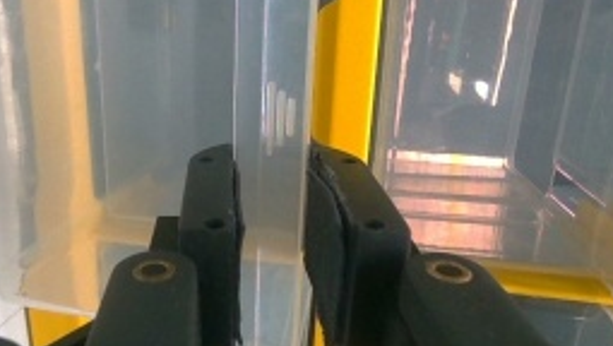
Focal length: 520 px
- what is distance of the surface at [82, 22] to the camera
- The camera sees the surface at [82, 22] at a depth of 17 cm.
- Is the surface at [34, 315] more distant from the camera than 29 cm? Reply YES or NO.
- NO
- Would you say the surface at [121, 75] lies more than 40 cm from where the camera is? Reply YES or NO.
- NO
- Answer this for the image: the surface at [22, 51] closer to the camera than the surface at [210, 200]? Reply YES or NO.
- NO
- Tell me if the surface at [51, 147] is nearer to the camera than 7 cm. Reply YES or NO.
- NO
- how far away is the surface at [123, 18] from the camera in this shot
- The estimated depth of the surface at [123, 18] from the camera is 17 cm.
